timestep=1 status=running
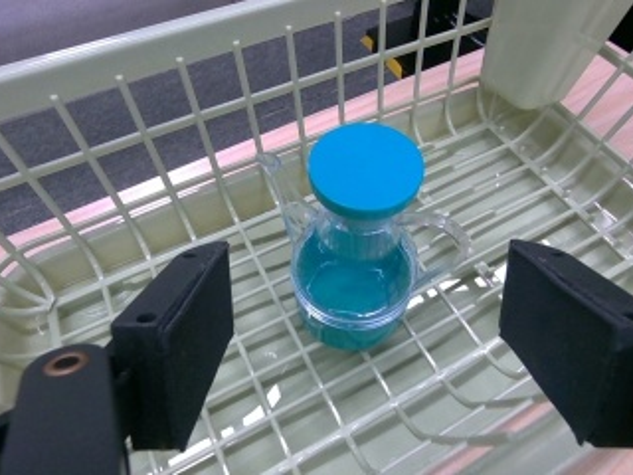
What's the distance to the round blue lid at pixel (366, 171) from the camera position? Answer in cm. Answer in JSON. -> {"answer_cm": 15}
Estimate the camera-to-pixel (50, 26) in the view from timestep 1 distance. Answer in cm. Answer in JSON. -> {"answer_cm": 155}
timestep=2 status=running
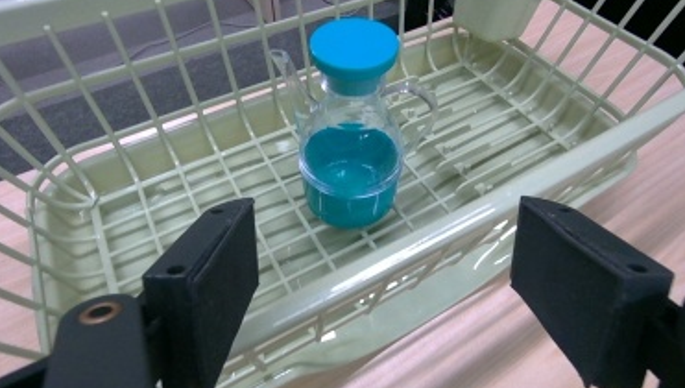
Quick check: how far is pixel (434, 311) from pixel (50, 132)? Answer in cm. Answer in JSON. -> {"answer_cm": 27}
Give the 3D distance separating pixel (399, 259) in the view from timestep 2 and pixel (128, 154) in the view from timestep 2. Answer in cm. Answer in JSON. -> {"answer_cm": 24}
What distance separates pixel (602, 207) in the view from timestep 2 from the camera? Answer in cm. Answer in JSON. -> {"answer_cm": 32}
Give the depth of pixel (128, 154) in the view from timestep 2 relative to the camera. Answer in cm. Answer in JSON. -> {"answer_cm": 29}
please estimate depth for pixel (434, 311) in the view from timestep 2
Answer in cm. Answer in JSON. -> {"answer_cm": 27}
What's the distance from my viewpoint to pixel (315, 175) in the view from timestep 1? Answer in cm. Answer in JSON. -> {"answer_cm": 15}
